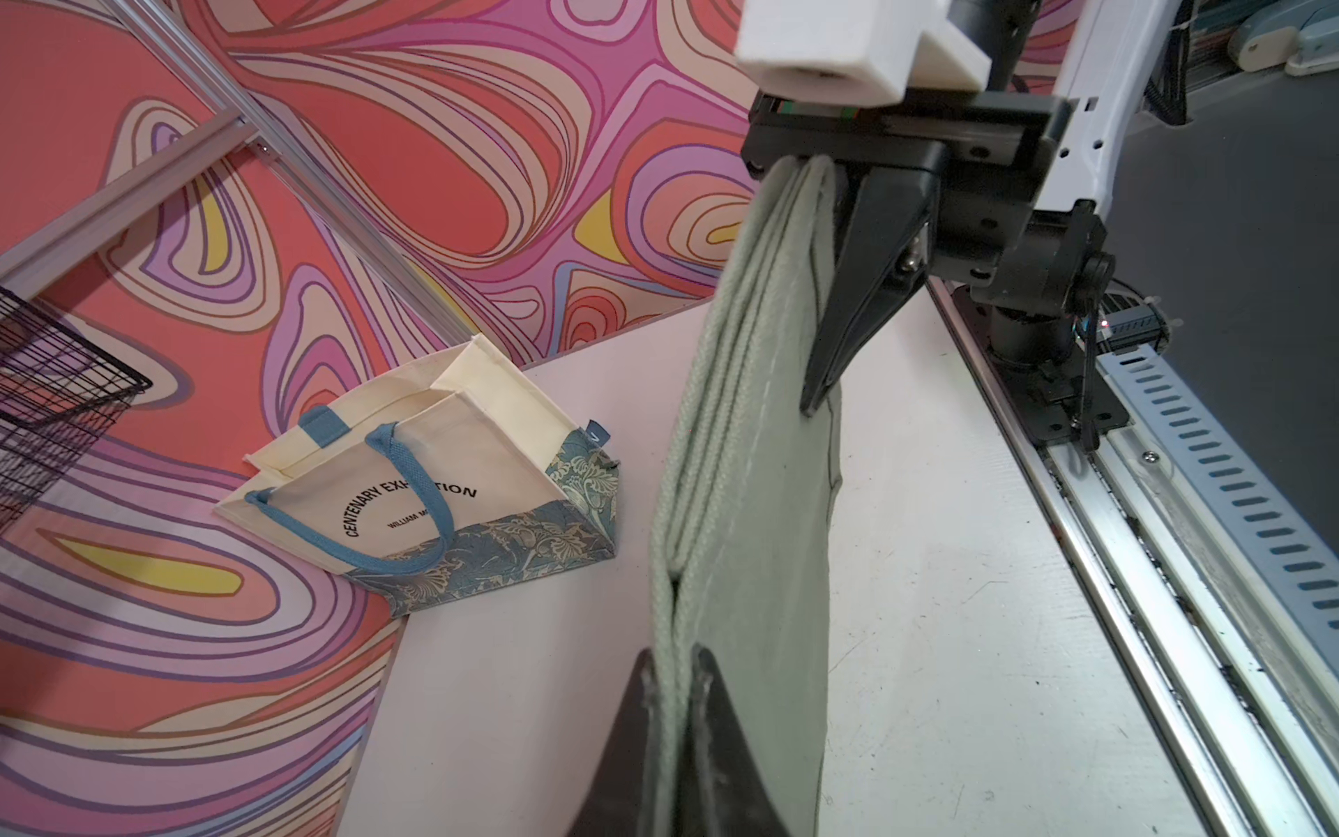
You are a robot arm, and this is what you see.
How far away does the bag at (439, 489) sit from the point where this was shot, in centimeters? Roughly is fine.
around 46 cm

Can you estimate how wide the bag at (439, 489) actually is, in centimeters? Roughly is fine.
around 28 cm

